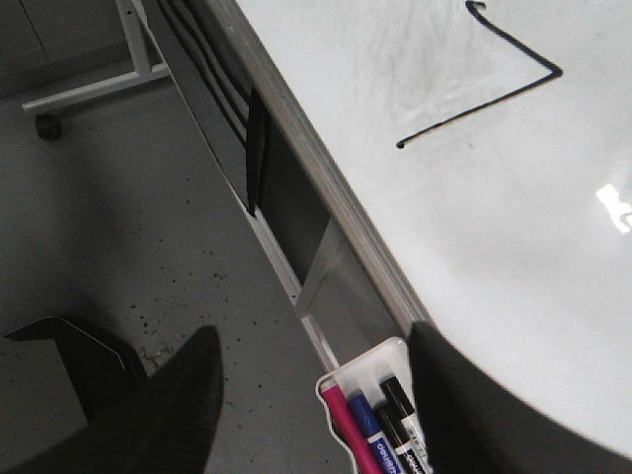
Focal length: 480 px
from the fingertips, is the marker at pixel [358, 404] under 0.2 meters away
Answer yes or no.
No
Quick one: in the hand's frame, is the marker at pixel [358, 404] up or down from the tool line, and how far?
0.198 meters down
